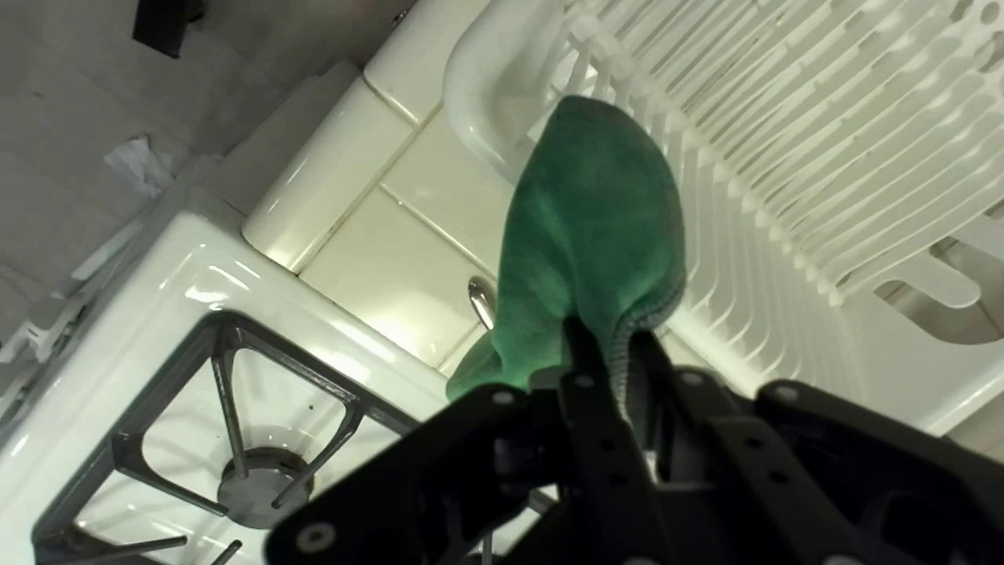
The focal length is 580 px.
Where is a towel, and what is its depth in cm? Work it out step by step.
Position in the image: (592, 212)
Edges: (502, 242), (678, 304)
Apparent size = √((678 − 502)² + (304 − 242)²) = 187 px
Physical size ≈ 5.0 cm
Depth = focal length × physical size / apparent size = 580 × 5.0 / 187 = 15.5 cm
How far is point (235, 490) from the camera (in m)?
0.44
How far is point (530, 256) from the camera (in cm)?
15.7
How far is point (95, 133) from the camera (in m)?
1.14
